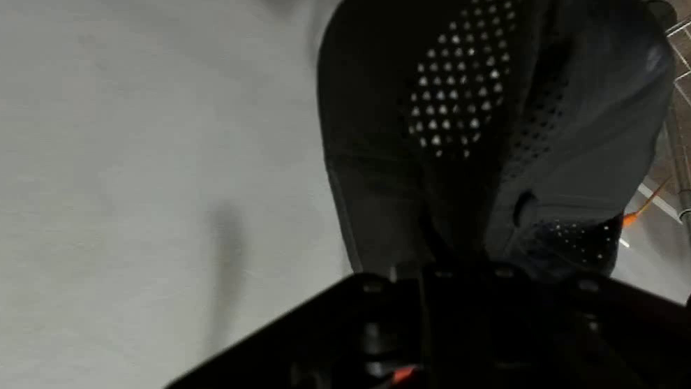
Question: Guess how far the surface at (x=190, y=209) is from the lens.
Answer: Approx. 26.1 inches.

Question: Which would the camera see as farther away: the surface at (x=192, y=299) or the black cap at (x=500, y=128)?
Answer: The surface at (x=192, y=299).

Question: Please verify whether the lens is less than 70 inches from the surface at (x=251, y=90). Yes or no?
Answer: Yes.

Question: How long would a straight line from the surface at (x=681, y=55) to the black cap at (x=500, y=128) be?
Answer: Approx. 45.0 inches.

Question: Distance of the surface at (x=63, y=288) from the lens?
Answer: Approx. 21.4 inches.

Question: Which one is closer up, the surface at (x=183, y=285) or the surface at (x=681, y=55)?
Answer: The surface at (x=183, y=285).

